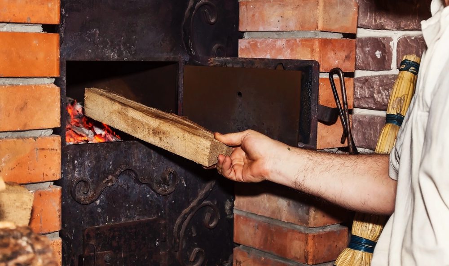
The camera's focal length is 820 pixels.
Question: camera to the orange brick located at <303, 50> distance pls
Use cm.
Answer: Roughly 177.8 centimetres from the viewpoint.

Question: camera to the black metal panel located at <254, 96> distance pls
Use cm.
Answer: Roughly 170.2 centimetres from the viewpoint.

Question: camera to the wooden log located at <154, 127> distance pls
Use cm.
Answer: Roughly 163.2 centimetres from the viewpoint.

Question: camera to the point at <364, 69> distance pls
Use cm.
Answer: Roughly 181.3 centimetres from the viewpoint.

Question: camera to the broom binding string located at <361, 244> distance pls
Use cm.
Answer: Roughly 167.7 centimetres from the viewpoint.

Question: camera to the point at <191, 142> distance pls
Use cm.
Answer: Roughly 158.3 centimetres from the viewpoint.

